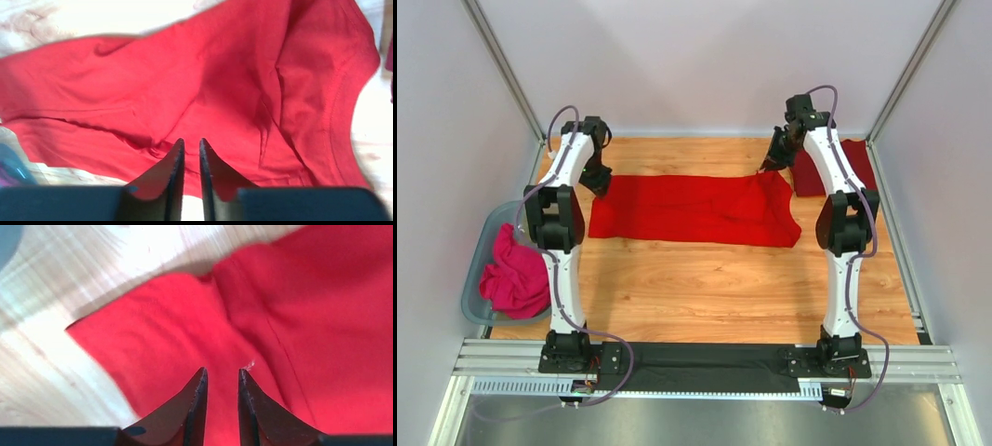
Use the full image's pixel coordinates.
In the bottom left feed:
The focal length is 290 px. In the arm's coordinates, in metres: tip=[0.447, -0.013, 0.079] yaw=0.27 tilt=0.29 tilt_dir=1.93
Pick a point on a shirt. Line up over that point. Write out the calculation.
Shirt: at (339, 291)
Going straight down, the gripper lands at: (225, 321)
Error right in the picture ≈ 0.069 m
Error up in the picture ≈ 0.027 m
Picture right, in the arm's axes = (cos(yaw), sin(yaw)) = (cos(0.27), sin(0.27)) = (0.964, 0.267)
Picture up, in the arm's axes = (-sin(yaw), cos(yaw)) = (-0.267, 0.964)
Move = error right × picture right + error up × picture up = 0.069 × (0.964, 0.267) + 0.027 × (-0.267, 0.964) = (0.059, 0.044) m
Goal = tip + move = (0.447, -0.013) + (0.059, 0.044) = (0.506, 0.031) m
Distance to move = √(0.059² + 0.044²) = 0.074 m
Already lined up (within 0.02 m)? 0.074 ≥ 0.02, so no
